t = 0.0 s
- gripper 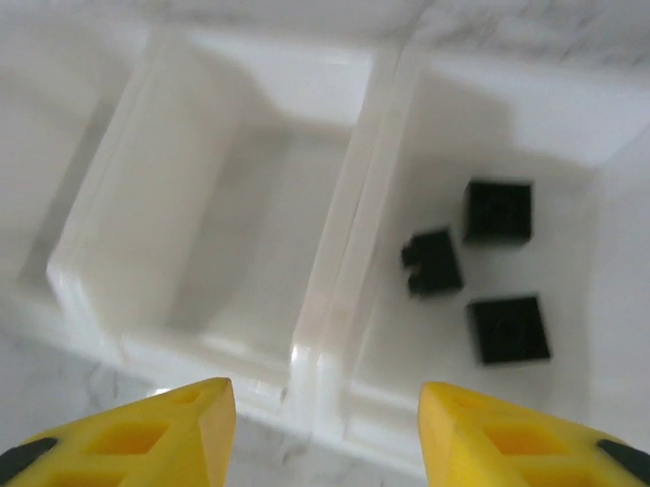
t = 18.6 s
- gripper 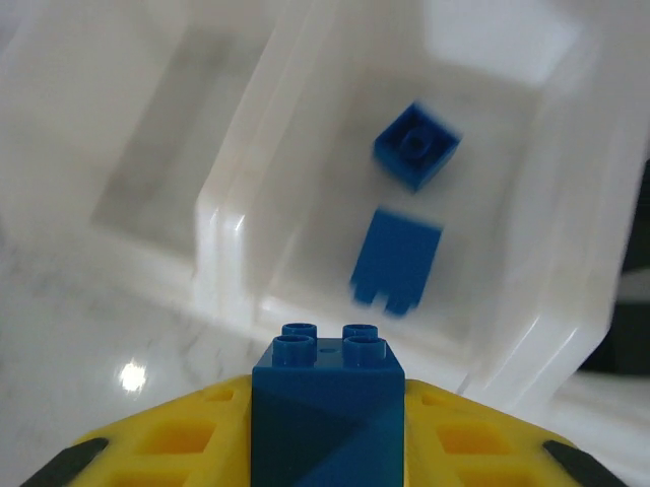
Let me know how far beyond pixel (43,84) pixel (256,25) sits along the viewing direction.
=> 5.8cm.
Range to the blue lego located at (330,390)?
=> 8.1cm.
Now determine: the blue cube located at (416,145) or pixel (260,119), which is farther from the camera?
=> The blue cube located at (416,145).
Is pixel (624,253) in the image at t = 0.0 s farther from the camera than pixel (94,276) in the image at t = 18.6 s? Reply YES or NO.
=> NO.
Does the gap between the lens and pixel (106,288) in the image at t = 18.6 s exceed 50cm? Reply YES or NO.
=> NO.
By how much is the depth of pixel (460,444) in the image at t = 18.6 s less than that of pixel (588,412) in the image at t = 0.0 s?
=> 9.1cm.
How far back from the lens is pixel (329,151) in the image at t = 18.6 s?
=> 22.7cm.
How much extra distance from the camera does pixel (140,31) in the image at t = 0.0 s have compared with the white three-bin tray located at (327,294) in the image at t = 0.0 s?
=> 5.9cm.
